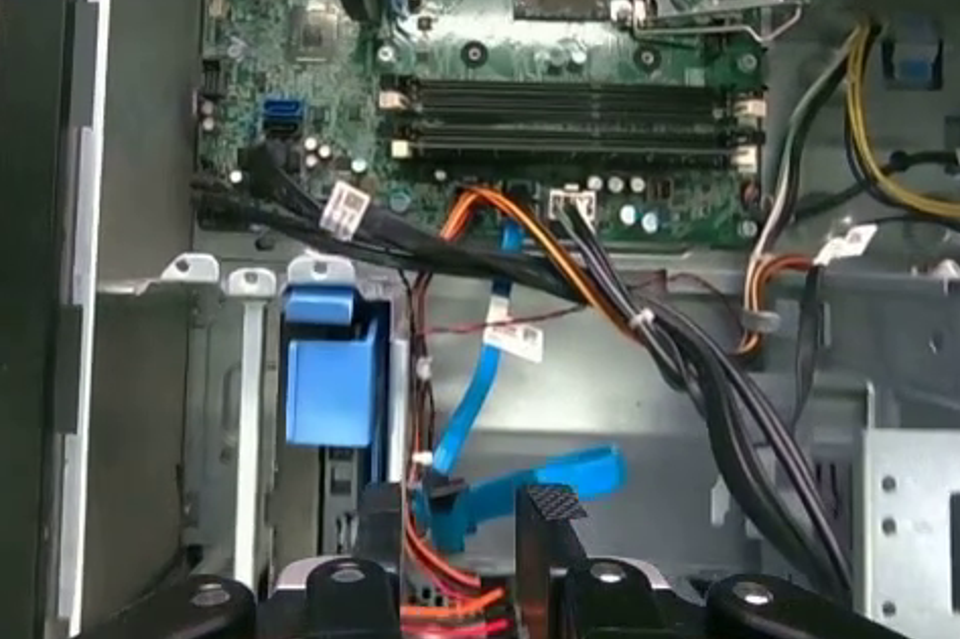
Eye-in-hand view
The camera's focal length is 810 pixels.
[INFO] the blue bracket seen at (331, 368) width estimate: 2 cm
[INFO] true length of the blue bracket seen at (331, 368): 4 cm
[INFO] measured depth of the blue bracket seen at (331, 368): 21 cm
